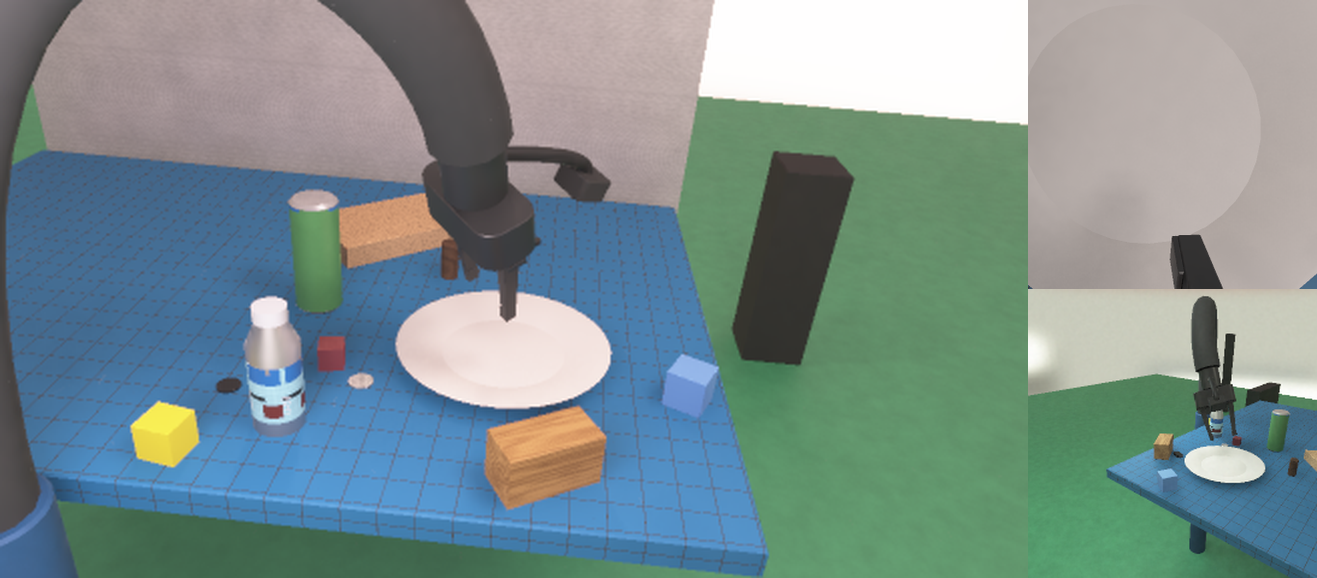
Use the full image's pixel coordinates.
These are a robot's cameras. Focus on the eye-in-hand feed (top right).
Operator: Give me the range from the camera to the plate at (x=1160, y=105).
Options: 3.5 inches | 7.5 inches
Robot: 7.5 inches
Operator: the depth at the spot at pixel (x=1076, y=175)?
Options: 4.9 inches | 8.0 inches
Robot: 8.0 inches
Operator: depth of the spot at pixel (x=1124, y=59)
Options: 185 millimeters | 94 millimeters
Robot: 185 millimeters
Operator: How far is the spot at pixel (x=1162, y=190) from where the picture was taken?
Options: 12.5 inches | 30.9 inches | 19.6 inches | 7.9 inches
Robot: 7.9 inches
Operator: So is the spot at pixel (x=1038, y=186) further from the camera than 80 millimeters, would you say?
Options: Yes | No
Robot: Yes
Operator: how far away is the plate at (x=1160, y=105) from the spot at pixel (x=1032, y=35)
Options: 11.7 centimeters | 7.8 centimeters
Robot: 7.8 centimeters
